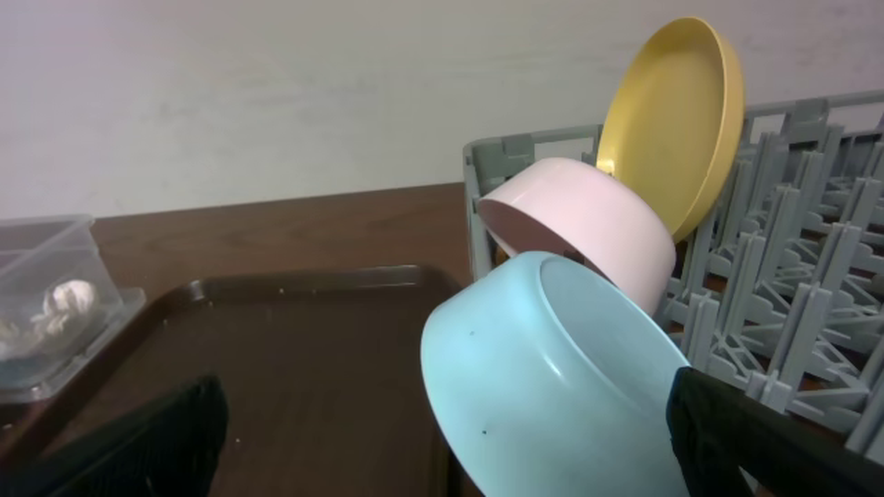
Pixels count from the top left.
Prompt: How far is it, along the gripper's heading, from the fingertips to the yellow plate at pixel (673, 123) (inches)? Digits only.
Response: 11

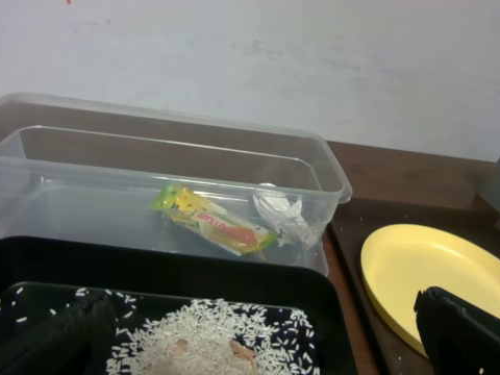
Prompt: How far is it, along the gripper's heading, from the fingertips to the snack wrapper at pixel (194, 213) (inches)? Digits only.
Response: 6

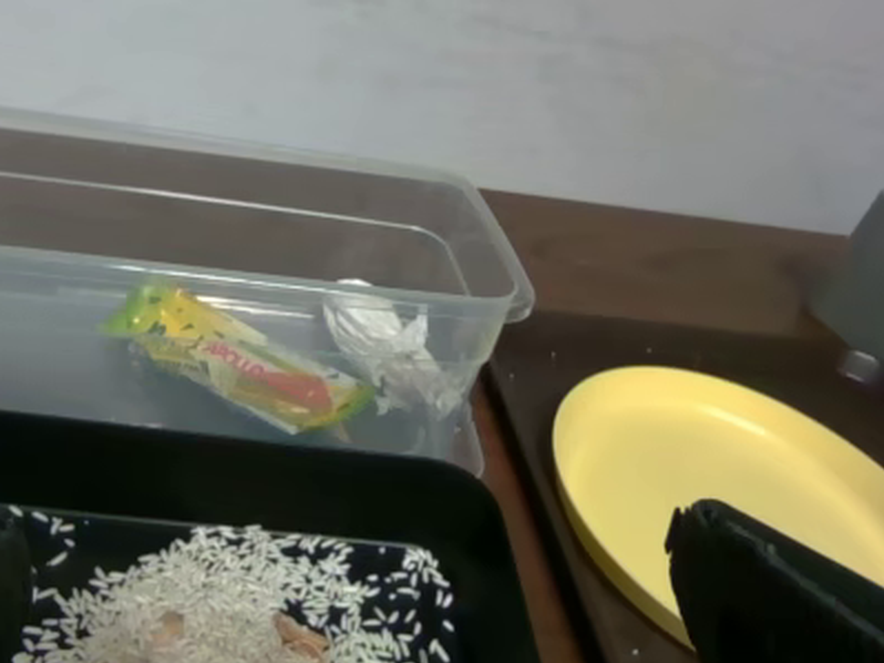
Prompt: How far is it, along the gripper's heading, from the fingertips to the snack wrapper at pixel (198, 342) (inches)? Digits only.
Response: 6

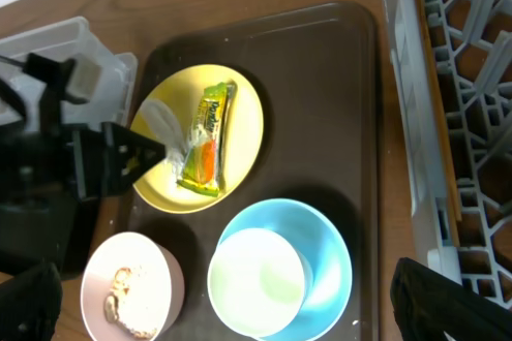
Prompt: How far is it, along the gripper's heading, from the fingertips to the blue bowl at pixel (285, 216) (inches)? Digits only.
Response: 8

